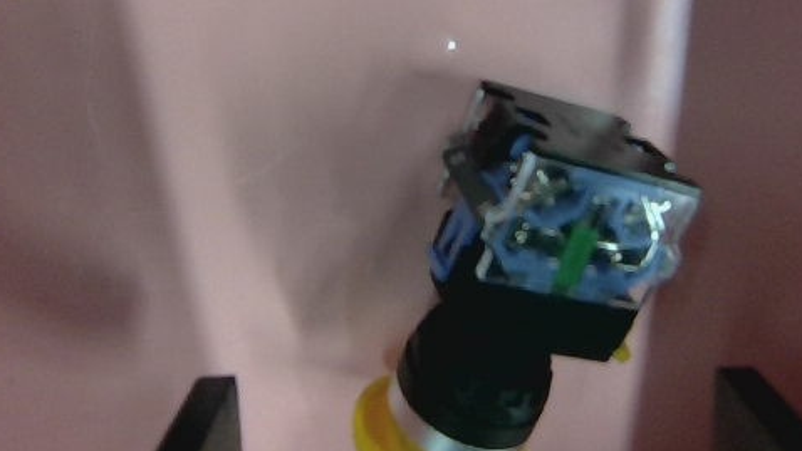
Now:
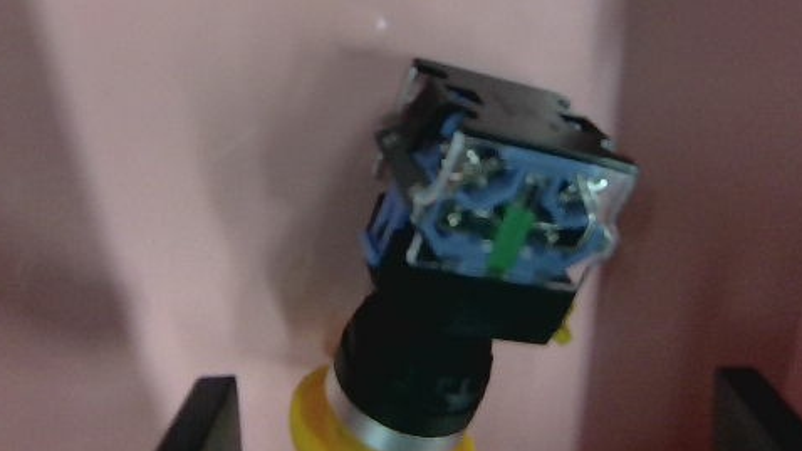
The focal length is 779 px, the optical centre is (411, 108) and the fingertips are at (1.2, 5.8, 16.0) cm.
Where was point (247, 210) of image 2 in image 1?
[313, 223]
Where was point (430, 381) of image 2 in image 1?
[493, 394]
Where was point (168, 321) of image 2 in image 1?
[236, 328]
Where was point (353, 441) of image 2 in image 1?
out of view
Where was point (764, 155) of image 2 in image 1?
out of view
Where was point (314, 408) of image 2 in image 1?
[377, 417]
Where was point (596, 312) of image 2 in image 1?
[650, 332]
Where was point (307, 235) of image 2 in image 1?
[370, 249]
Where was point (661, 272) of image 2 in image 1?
[715, 294]
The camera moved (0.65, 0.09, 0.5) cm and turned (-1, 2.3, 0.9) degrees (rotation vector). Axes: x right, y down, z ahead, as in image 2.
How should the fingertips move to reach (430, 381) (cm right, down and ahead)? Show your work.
In image 1: (493, 394)
Lens distortion: small
Without the rotation = (493, 394) rotated by (1, -2.3, -0.9) degrees = (465, 377)
Parallax in x = 465 - 430 = 35 px
Pixels from centre = 465 - 411 = 54 px
Depth = (focal length * move right - pixels from centre * move ahead) / parallax = (779 * 0.65 - 54 * 0.5) / 35 = (506.35 - 27) / 35 = 479.35 / 35 = 13.7 cm
Right of the camera = (x - centre x) * depth / focal length = (430 - 411) * 13.7 / 779 = 0.3 cm
Down from the camera = (y - centre y) * depth / focal length = (381 - 108) * 13.7 / 779 = 4.8 cm
Offset = (right, down, depth) - fingertips = (0.3, 4.8, 13.7) - (1.2, 5.8, 16.0) = (-0.9, -1.0, -2.3) cm
Between the fingers? maybe
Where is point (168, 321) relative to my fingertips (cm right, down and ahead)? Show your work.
In image 1: (236, 328)
Lens distortion: small
Without the rotation = (236, 328) rotated by (1, -2.3, -0.9) degrees = (207, 318)
Parallax in x = 207 - 168 = 39 px
Pixels from centre = 207 - 411 = -204 px
Depth = (focal length * move right - pixels from centre * move ahead) / parallax = (779 * 0.65 - (-204) * 0.5) / 39 = (506.35 - (-102)) / 39 = 608.35 / 39 = 15.6 cm
Right of the camera = (x - centre x) * depth / focal length = (168 - 411) * 15.6 / 779 = -4.9 cm
Down from the camera = (y - centre y) * depth / focal length = (321 - 108) * 15.6 / 779 = 4.3 cm
Offset = (right, down, depth) - fingertips = (-4.9, 4.3, 15.6) - (1.2, 5.8, 16.0) = (-6.1, -1.5, -0.4) cm
Between the fingers? no
